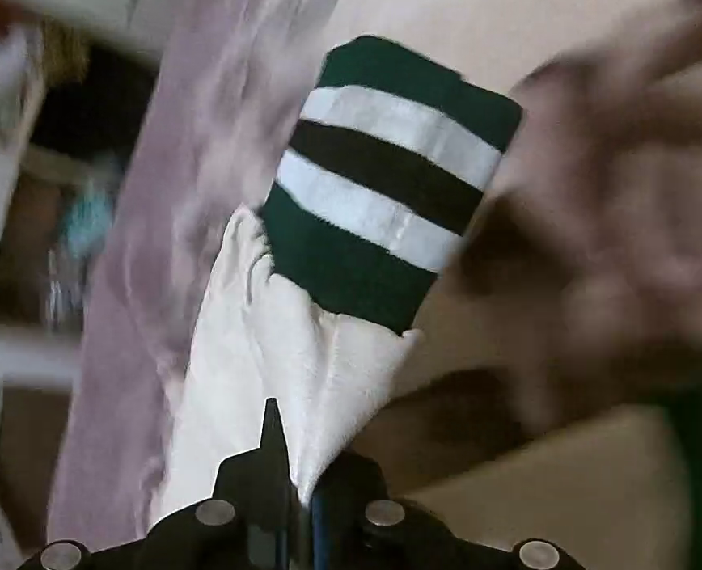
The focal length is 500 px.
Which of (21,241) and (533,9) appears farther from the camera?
(21,241)

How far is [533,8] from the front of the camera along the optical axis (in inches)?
9.18

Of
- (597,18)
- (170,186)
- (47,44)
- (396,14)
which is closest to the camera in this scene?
(597,18)

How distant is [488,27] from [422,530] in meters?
0.265

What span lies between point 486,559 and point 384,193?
0.077m

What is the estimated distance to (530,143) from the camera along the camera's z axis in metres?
0.224

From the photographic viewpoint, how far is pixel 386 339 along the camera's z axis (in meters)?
0.105

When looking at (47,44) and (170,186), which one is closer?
(170,186)

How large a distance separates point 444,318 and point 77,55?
1.047 metres

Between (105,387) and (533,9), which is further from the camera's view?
(105,387)

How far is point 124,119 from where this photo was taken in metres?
1.039

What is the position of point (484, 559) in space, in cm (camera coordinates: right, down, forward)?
(2.3, 4.4, 7.0)

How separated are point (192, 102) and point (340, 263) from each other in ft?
1.346

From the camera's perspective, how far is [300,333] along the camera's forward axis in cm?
10.7

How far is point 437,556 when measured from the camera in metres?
0.069

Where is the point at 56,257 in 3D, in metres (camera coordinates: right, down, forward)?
(-0.718, -0.067, 1.062)

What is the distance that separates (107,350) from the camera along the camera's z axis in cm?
44.7

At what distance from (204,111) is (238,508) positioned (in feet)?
1.371

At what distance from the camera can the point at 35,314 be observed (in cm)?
104.0

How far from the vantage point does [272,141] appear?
1.149 ft

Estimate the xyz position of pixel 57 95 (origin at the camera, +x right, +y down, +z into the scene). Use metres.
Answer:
(-0.647, -0.430, 0.911)

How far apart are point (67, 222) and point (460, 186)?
47.27 inches

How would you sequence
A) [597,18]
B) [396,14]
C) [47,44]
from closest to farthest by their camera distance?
[597,18] → [396,14] → [47,44]
